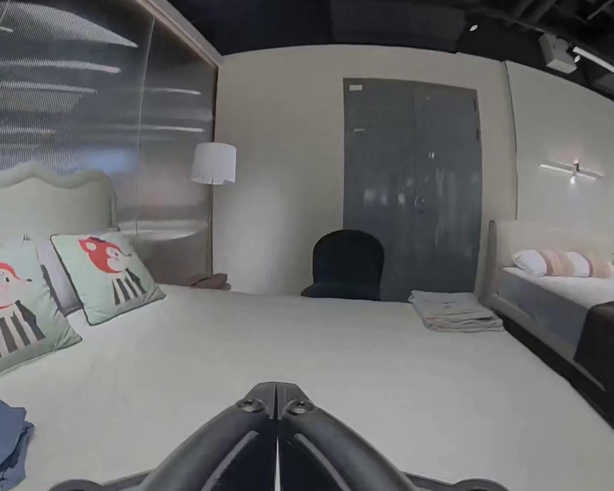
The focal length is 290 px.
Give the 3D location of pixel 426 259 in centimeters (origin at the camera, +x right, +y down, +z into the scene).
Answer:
(119.4, 12.5, 272.3)

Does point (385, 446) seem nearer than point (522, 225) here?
Yes

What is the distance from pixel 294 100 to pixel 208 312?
2.43 m

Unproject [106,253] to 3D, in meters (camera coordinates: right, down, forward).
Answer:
(-0.808, 0.021, 0.977)

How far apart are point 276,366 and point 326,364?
13.0 cm

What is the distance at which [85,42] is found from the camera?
3.482ft

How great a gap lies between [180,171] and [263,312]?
1.77 m

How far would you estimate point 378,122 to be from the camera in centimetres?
264.1

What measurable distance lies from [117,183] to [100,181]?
22.8 cm

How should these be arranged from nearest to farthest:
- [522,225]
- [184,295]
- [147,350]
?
[147,350], [184,295], [522,225]

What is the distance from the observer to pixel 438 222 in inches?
105.15

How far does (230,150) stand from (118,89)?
0.99 metres

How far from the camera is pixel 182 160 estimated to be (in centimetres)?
230.9

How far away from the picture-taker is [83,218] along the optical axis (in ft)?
3.90

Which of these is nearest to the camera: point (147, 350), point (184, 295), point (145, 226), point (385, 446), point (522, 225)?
point (385, 446)

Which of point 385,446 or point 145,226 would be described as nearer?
point 385,446

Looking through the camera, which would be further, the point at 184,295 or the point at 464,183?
the point at 464,183

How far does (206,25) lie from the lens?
8.972 feet

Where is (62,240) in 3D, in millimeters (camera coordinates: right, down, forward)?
(-941, -32, 848)

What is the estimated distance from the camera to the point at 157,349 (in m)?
0.70

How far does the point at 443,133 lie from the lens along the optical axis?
256.9 cm

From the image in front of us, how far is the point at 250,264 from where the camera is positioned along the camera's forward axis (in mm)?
2864

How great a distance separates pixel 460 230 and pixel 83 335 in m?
3.01
